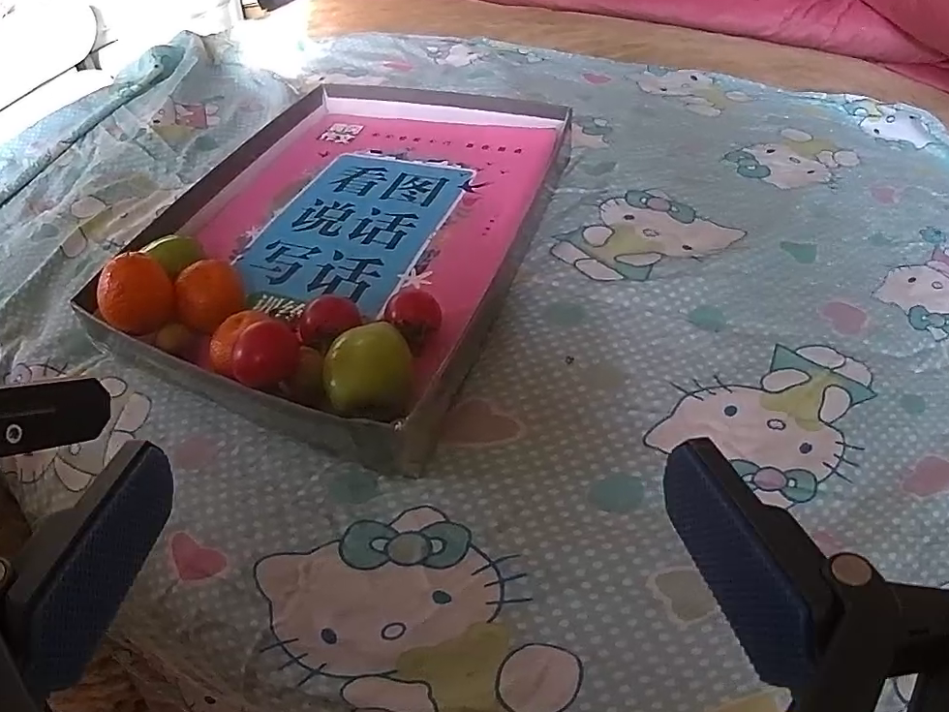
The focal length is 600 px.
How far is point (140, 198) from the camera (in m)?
0.454
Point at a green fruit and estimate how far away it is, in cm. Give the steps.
Position in the image: (371, 356)
Endpoints: (323, 371), (413, 371)
Span in pixels = 413 - 323 = 90 px
Actual span ≈ 3.8 cm
Depth = focal length · actual span / span in pixels = 600 · 3.8 / 90 = 25.3 cm
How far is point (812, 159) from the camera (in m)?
0.416
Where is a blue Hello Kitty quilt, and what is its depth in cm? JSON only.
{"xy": [920, 353], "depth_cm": 25.2}
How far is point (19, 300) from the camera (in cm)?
34.9
